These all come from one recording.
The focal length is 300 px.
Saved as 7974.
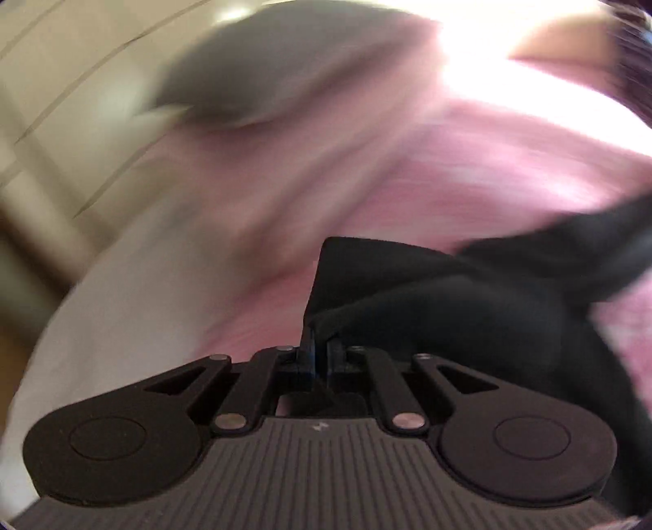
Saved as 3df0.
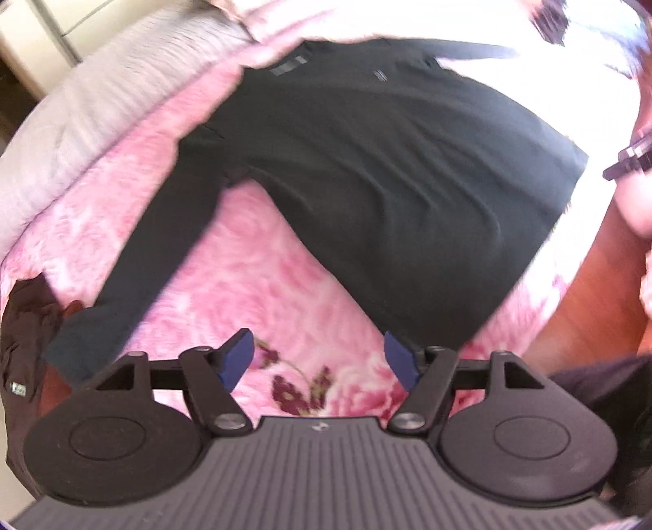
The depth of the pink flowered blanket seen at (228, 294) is 342 mm.
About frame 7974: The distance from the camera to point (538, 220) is 333 mm.
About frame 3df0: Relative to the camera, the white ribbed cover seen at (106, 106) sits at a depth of 453 mm.
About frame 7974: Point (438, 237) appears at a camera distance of 399 mm.
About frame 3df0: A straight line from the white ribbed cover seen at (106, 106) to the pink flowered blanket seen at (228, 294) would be 540 mm long.
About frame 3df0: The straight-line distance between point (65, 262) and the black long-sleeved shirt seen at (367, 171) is 558 mm.
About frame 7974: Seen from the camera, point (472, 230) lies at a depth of 379 mm.
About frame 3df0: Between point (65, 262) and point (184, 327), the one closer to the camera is point (184, 327).
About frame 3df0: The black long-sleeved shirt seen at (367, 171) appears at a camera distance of 371 mm.
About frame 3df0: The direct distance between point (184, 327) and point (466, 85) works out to 579 mm.
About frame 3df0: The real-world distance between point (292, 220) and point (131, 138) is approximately 464 mm.
